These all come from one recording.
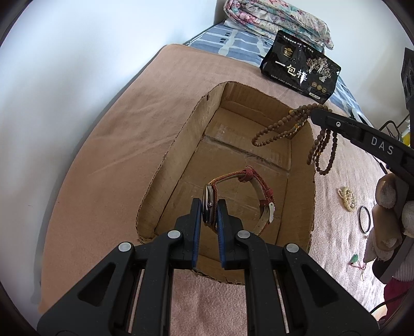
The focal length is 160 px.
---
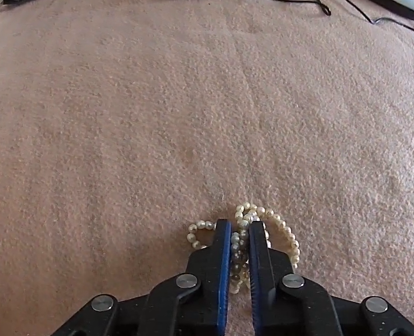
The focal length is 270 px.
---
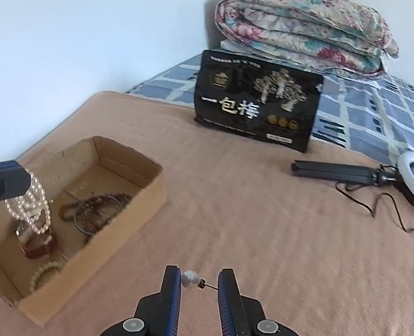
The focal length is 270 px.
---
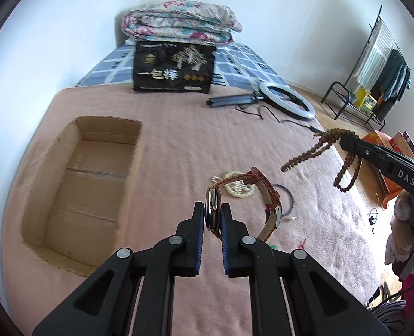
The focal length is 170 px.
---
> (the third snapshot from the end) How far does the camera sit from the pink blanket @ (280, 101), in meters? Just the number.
0.168
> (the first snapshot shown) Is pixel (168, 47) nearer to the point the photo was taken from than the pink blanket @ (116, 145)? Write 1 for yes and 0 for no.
0
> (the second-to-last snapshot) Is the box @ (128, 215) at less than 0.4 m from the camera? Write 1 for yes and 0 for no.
1
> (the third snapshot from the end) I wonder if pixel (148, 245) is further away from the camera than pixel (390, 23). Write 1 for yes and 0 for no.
0
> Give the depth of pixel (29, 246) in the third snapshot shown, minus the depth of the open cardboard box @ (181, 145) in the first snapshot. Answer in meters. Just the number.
0.105
